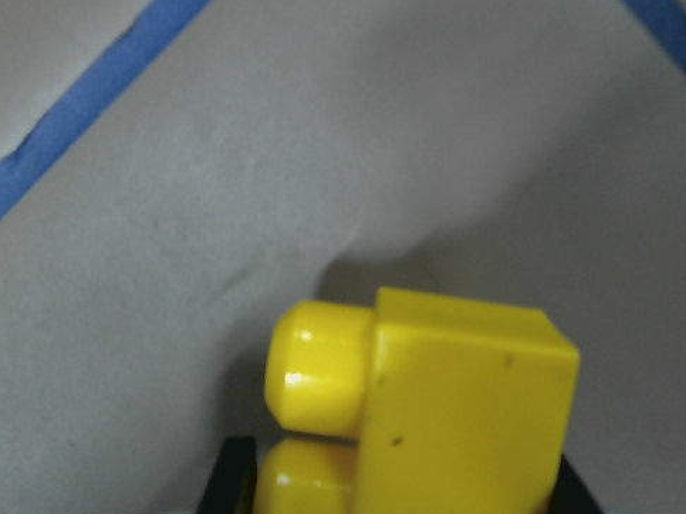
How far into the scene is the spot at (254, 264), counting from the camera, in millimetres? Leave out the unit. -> 172
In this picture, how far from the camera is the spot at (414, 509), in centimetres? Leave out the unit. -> 12.5
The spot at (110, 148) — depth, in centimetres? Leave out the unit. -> 16.6
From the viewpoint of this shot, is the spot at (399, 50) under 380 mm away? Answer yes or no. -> yes
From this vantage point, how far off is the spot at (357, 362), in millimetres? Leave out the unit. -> 127
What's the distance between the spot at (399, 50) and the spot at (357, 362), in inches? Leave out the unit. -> 3.2
